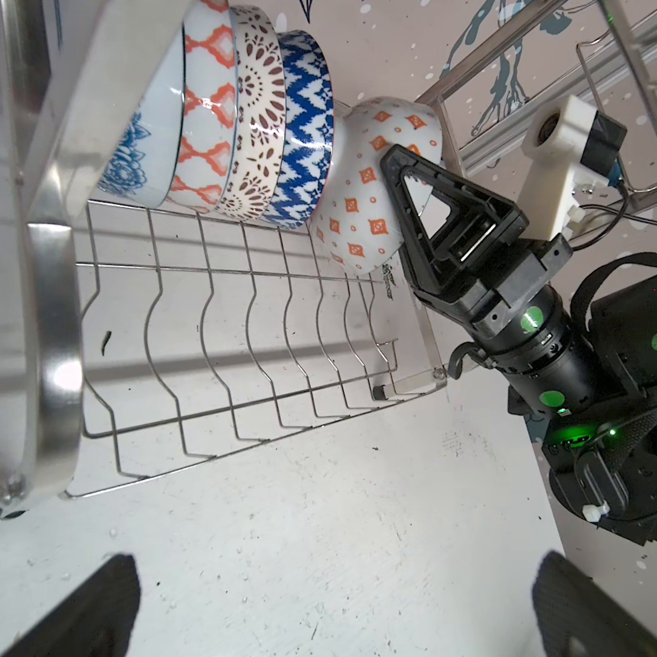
1. Pretend the robot grabs the tilted bowl at pixel column 359, row 190 and brings it to the rack at pixel column 44, row 311. Does the gripper carry it left or right in the frame?
[1] left
[2] right
[1] left
2. gripper needs to avoid the blue zigzag bowl at pixel column 304, row 127 — move left or right?
[1] right
[2] left
[1] right
3. Does the rack at pixel column 44, row 311 need to move down or up in the image so that it reaches the tilted bowl at pixel column 359, row 190?
[1] up
[2] down
[1] up
4. To increase the distance from the blue zigzag bowl at pixel column 304, row 127, which vertical direction in the image should the gripper take?
[1] up
[2] down
[2] down
5. Moving the rack at pixel column 44, row 311 so it sits at the tilted bowl at pixel column 359, row 190: farther from the camera, or closer to the camera?
[1] farther
[2] closer
[1] farther
6. Does the rack at pixel column 44, row 311 have to move farther from or closer to the camera to get to the blue zigzag bowl at pixel column 304, row 127?
[1] closer
[2] farther
[2] farther
